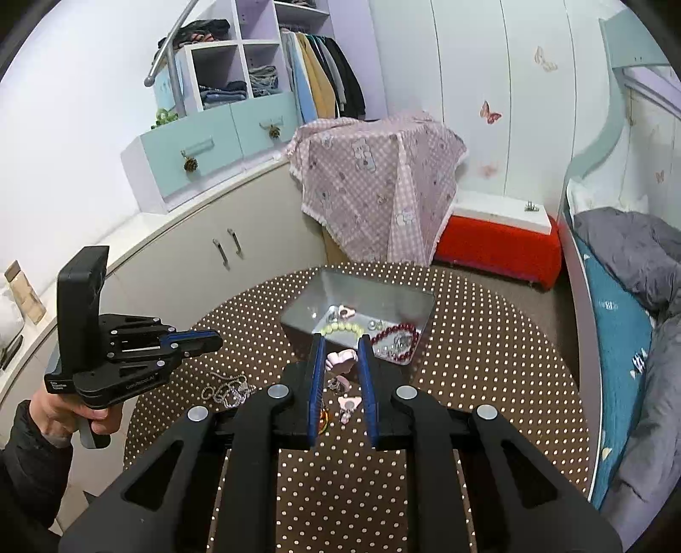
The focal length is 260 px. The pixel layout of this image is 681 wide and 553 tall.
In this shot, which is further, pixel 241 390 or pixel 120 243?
pixel 120 243

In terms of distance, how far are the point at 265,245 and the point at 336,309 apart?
29.03 inches

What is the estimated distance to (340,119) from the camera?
3.568ft

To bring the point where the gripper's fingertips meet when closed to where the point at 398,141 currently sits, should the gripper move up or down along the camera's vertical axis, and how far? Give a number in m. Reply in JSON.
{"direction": "up", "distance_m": 0.490}

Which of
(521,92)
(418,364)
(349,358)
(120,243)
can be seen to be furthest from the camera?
(521,92)

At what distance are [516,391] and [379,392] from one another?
0.23 metres

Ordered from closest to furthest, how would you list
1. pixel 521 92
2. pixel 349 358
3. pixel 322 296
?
pixel 349 358 < pixel 322 296 < pixel 521 92

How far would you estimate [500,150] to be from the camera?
113.8 centimetres

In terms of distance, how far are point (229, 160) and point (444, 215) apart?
3.312ft

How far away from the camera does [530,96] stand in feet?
2.76

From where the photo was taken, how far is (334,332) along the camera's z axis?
1.061 ft

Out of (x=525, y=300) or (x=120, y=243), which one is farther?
(x=525, y=300)

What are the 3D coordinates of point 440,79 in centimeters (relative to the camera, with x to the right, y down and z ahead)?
(55.4, -108.3, 105.9)

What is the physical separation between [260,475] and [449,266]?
1542 mm

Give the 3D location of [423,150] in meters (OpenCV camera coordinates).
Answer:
(0.341, -0.513, 0.940)

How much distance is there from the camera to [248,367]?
301 millimetres

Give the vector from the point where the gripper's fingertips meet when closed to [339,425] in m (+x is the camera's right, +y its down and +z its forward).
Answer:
(-0.001, 0.109, 0.101)

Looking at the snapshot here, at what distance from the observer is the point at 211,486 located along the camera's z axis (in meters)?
0.05

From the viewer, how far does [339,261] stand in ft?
4.30

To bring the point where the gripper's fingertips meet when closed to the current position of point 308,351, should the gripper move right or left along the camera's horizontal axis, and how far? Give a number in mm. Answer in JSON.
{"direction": "left", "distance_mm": 34}

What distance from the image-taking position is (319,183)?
3.489 feet

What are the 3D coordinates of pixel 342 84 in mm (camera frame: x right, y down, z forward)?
(15, -1022, 1120)

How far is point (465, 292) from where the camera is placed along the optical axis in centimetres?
33.7

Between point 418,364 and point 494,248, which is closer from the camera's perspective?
point 418,364

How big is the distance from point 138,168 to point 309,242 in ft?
2.73

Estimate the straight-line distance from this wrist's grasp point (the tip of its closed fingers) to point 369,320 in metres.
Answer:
0.20

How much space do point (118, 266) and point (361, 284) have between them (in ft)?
2.20
